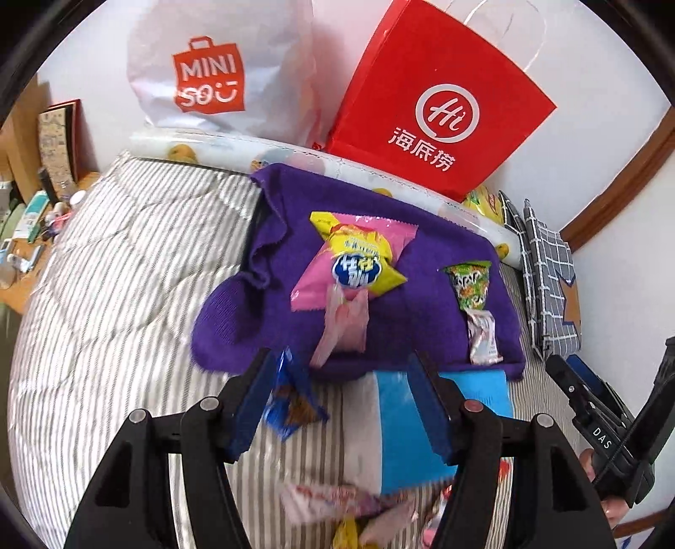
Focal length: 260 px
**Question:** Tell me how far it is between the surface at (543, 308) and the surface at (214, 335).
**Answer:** around 45.7 cm

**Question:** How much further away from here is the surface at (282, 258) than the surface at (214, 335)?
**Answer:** around 8.4 cm

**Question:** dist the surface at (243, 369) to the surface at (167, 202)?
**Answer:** around 20.0 cm

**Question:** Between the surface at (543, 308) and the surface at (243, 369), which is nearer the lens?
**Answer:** the surface at (243, 369)

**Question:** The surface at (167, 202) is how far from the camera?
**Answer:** around 22.4 cm

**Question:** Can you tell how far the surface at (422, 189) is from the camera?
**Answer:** around 31.7 cm

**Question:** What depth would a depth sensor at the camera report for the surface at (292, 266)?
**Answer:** around 24.2 cm

